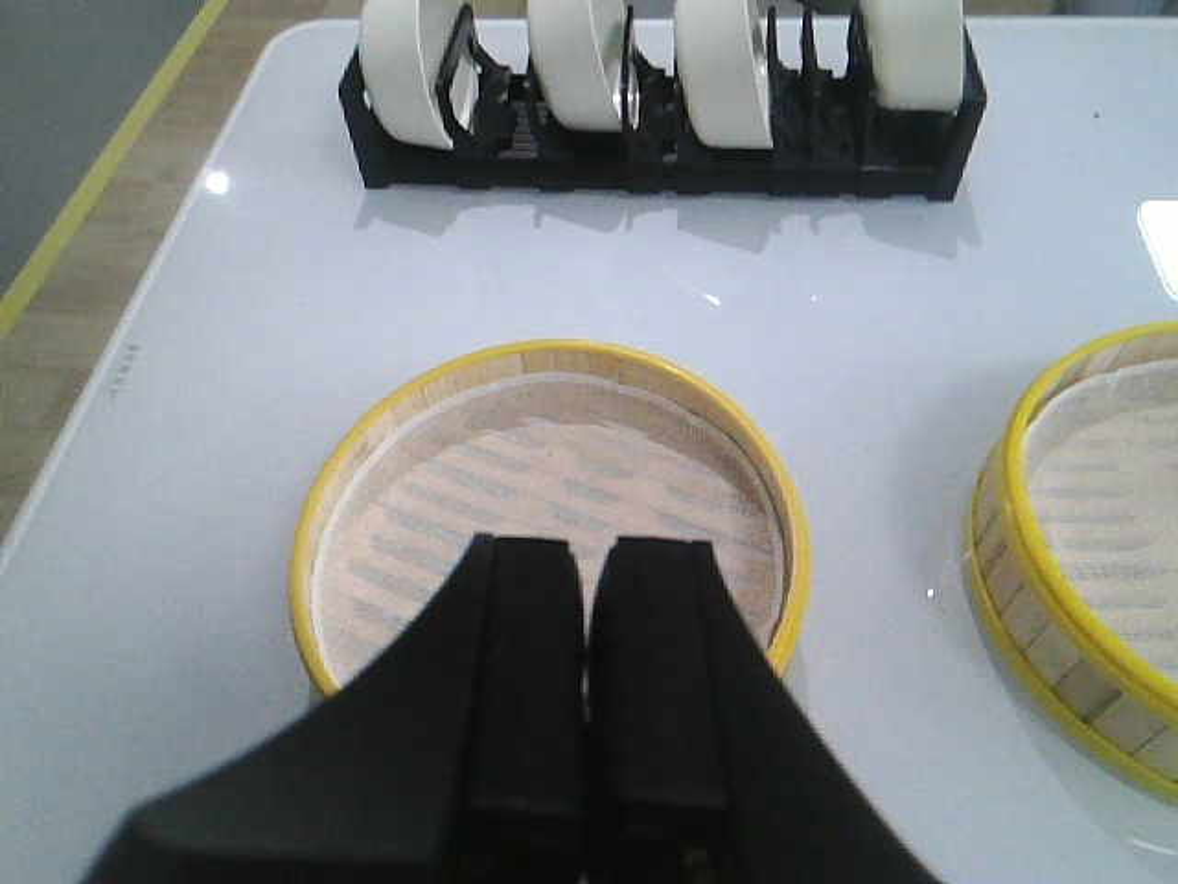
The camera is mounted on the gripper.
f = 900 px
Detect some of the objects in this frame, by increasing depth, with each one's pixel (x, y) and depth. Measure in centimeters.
1. round yellow-rimmed tray: [1074, 516], 41.8 cm
2. round yellow-rimmed tray: [588, 444], 46.3 cm
3. white cup: [720, 48], 54.1 cm
4. white cup: [577, 46], 56.0 cm
5. white cup: [402, 43], 56.3 cm
6. black plastic rack: [832, 137], 61.3 cm

